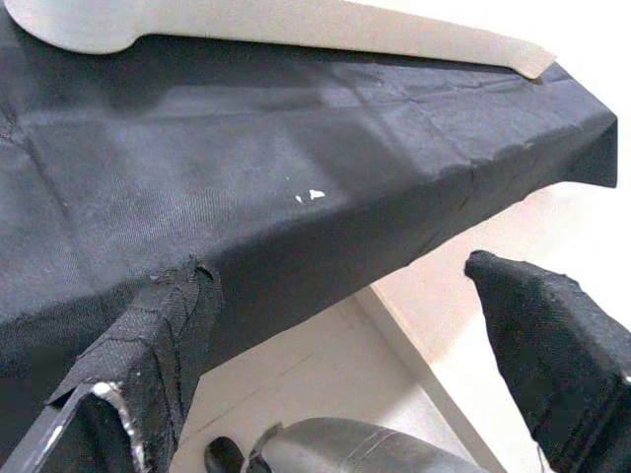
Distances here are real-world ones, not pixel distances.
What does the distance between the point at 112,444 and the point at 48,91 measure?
15.1 centimetres

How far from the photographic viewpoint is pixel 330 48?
280 mm

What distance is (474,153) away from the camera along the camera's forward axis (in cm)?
28.8

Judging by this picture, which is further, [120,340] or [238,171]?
[238,171]

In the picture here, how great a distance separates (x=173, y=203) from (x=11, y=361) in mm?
69

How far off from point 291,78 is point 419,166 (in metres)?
0.094

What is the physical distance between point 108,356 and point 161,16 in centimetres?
18.0

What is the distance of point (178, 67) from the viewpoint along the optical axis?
7.85 inches

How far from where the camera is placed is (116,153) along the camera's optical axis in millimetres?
153

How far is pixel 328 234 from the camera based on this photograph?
0.644 ft

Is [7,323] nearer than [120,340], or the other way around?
[120,340]

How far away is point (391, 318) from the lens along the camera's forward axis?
1.023 meters

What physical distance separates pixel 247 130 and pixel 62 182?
86mm

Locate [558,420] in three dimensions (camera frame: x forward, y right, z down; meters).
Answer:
(0.072, 0.043, 0.033)

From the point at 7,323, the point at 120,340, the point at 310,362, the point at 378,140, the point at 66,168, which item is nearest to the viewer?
the point at 120,340

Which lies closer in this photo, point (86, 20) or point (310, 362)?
point (86, 20)

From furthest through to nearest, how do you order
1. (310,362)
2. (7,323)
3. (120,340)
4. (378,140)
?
1. (310,362)
2. (378,140)
3. (7,323)
4. (120,340)

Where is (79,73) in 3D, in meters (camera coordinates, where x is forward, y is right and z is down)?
(0.169, -0.103, -0.069)

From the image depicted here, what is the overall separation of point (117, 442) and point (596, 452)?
0.076 meters

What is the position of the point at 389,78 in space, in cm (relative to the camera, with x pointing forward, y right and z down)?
(29.8, 5.1, -11.8)

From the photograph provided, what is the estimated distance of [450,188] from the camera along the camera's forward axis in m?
0.267

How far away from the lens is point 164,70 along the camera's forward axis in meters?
0.193

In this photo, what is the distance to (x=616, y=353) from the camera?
0.209ft
